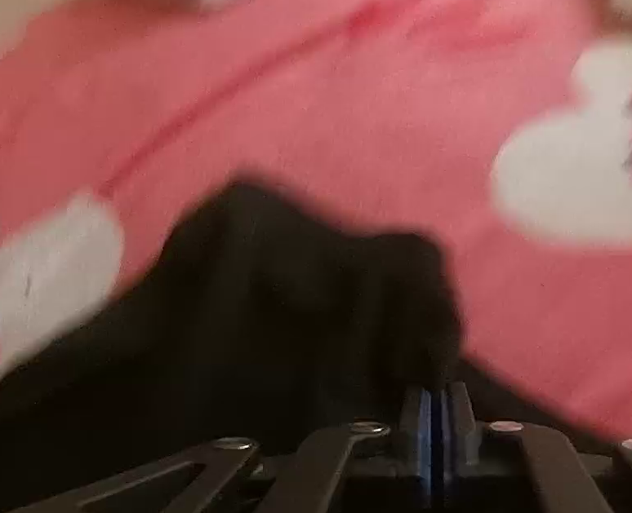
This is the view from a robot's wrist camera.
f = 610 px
The range from the camera to pixel (222, 425) is 0.173 m.
Between pixel (383, 108) and pixel (540, 186), the lens is nearest to pixel (540, 186).
Taking depth into account, pixel (442, 102) and pixel (383, 108) are 0.030 m apart.
Relative to the camera, pixel (106, 20) sits at a depth of 0.434 m.
For pixel (442, 102) versus pixel (165, 369), closer to the camera is pixel (165, 369).
